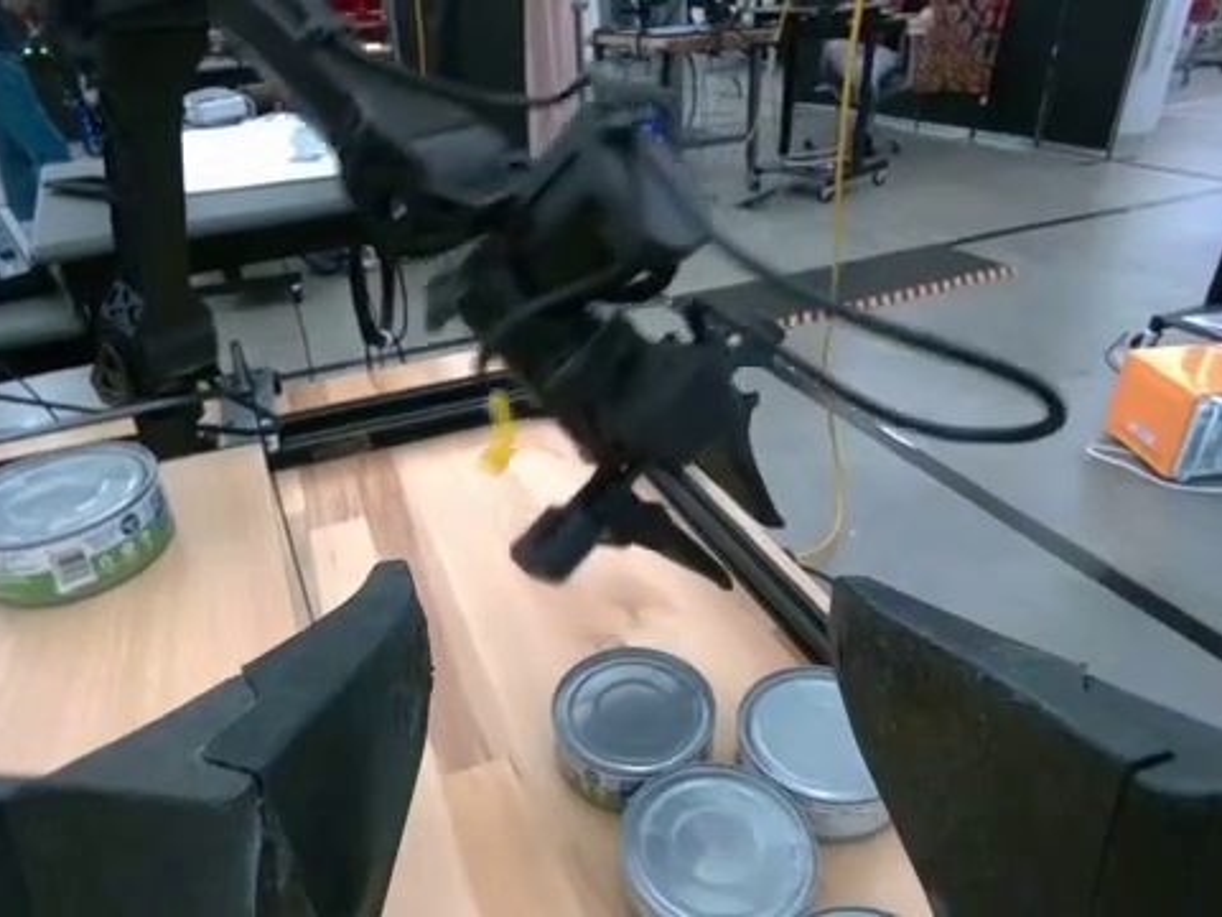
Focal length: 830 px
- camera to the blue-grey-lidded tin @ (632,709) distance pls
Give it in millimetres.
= 434
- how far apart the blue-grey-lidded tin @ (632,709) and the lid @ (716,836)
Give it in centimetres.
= 8.4
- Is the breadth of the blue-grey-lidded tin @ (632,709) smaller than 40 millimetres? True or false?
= false
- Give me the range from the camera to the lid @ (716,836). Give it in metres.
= 0.366
